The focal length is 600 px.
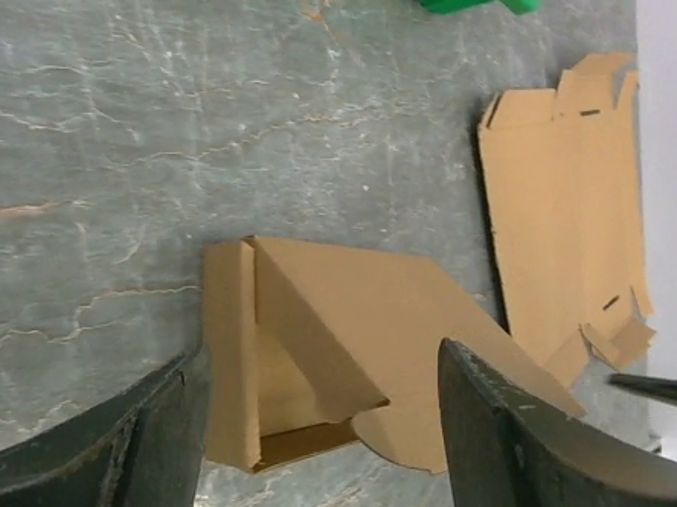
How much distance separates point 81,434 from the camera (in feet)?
0.289

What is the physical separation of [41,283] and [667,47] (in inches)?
33.51

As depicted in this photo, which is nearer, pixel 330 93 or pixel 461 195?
pixel 330 93

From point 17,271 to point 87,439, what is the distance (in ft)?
0.373

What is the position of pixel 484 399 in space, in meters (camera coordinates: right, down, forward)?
(0.025, 0.025, 0.103)

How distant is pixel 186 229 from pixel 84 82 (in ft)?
0.202

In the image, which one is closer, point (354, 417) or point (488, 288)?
point (354, 417)

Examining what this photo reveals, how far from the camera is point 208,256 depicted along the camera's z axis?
0.751 ft

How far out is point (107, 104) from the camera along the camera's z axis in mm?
207

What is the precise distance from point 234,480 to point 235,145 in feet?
0.450

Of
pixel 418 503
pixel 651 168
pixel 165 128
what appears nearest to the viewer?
pixel 165 128

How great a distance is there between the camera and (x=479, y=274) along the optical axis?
1.342ft

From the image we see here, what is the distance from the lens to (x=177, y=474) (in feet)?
0.344

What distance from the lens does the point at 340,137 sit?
0.304 metres

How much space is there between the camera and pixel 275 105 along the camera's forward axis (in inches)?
10.60

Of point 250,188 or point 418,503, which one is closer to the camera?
point 250,188

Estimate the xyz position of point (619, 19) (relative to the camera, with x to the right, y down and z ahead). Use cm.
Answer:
(34.1, -28.4, 73.7)

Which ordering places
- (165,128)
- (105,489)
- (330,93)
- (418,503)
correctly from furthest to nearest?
(418,503), (330,93), (165,128), (105,489)

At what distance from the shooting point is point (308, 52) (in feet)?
0.949

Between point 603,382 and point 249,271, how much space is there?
507mm

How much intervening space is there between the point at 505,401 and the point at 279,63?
0.212 m

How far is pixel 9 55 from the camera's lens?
0.183 meters

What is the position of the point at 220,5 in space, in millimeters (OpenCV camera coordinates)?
(-49, -102, 249)
